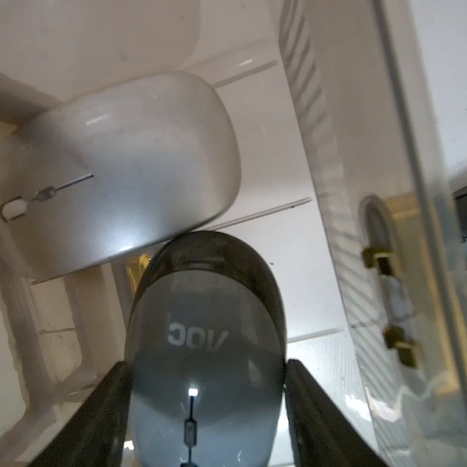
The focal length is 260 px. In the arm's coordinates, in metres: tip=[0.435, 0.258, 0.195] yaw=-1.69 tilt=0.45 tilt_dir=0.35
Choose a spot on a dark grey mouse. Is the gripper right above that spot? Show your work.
Dark grey mouse: at (206, 347)
Going straight down, the gripper lands at: (203, 379)
Error right in the image ≈ 0.002 m
Error up in the image ≈ 0.015 m
Image right, in the arm's axes = (cos(yaw), sin(yaw)) = (cos(-1.69), sin(-1.69)) = (-0.119, -0.993)
Image up, in the arm's axes = (-sin(yaw), cos(yaw)) = (0.993, -0.119)
Move = error right · image right + error up · image up = 0.002 · (-0.119, -0.993) + 0.015 · (0.993, -0.119) = (0.015, -0.004) m
Target = tip + move = (0.435, 0.258) + (0.015, -0.004) = (0.450, 0.254) m
Distance to move = √(0.015² + (-0.004)²) = 0.016 m
Lined up (within 0.02 m)? 0.016 < 0.02, so yes
